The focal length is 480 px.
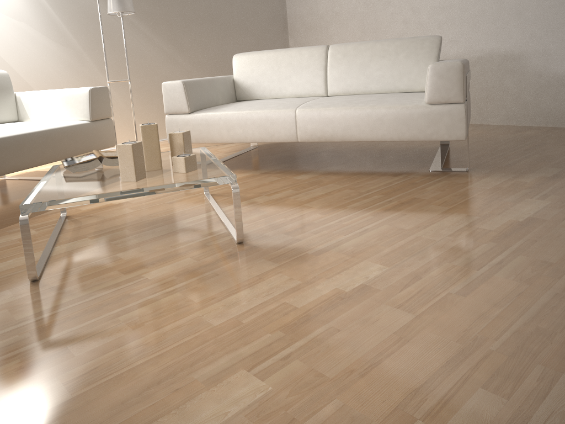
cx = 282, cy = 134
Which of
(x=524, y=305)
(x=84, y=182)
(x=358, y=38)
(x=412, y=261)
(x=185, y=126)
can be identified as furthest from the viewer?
(x=358, y=38)

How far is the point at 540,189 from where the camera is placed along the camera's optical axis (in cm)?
212

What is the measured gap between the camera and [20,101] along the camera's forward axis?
124 inches

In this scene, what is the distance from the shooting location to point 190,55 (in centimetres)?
479

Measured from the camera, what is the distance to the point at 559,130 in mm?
3559

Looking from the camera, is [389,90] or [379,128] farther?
[389,90]

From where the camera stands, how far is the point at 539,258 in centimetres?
143

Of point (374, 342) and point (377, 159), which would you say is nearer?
point (374, 342)

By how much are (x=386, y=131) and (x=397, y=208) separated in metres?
0.60

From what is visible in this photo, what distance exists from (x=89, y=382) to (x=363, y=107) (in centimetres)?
187

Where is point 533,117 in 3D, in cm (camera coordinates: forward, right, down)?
(380, 198, -14)

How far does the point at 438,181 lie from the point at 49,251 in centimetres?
175

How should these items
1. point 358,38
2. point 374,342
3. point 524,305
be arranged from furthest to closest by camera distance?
point 358,38, point 524,305, point 374,342

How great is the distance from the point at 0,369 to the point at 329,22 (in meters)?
4.60

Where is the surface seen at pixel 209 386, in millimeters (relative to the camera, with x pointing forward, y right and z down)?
(962, -145, 502)

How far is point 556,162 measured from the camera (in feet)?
8.50

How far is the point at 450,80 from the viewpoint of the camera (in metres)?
2.35

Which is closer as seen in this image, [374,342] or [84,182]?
[374,342]

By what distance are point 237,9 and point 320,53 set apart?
2172mm

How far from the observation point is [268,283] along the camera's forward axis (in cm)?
140

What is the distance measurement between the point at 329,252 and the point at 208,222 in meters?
0.62

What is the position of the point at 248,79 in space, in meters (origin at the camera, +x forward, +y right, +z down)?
(3.45, -0.24, -0.39)

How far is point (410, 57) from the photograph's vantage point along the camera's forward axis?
9.92ft
